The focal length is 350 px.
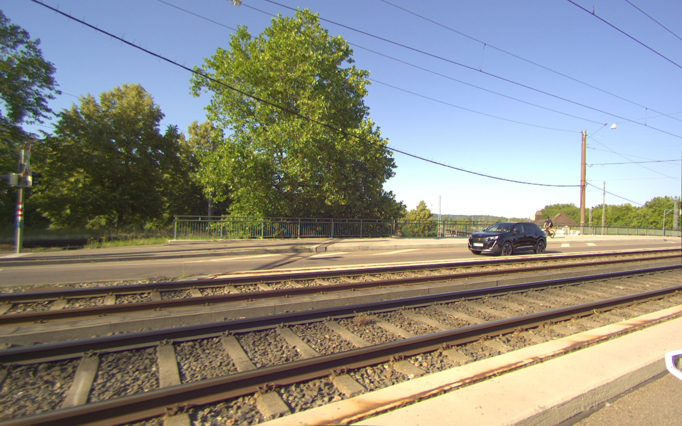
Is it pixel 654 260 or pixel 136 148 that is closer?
pixel 654 260

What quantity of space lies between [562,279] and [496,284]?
94.2 inches

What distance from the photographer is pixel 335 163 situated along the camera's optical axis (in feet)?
70.6

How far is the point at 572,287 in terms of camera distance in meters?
7.47

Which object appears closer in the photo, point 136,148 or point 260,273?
point 260,273

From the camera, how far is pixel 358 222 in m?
23.6

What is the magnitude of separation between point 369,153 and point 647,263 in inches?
564

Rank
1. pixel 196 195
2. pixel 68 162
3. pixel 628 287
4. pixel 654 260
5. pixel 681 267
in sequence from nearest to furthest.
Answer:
pixel 628 287, pixel 681 267, pixel 654 260, pixel 68 162, pixel 196 195

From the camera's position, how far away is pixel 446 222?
27808 mm

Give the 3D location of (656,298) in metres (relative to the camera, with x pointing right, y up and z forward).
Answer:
(5.69, -1.46, 6.35)

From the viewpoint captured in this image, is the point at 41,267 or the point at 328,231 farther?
the point at 328,231

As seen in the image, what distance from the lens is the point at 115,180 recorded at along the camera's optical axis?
29360 mm

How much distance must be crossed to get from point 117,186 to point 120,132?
23.2 ft

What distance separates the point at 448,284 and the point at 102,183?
1175 inches

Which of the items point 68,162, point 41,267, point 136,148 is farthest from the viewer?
point 136,148

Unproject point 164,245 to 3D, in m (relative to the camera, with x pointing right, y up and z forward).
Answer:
(-7.70, -1.25, 15.09)

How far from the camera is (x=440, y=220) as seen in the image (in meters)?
27.6

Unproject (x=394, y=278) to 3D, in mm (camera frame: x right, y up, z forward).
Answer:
(1093, -1283, 7471)

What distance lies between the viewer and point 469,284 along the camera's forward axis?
7212mm

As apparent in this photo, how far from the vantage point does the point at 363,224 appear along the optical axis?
87.8 ft

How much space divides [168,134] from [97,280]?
85.4 feet

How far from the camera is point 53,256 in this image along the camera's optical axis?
36.4 ft

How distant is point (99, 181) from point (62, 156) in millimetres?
2841
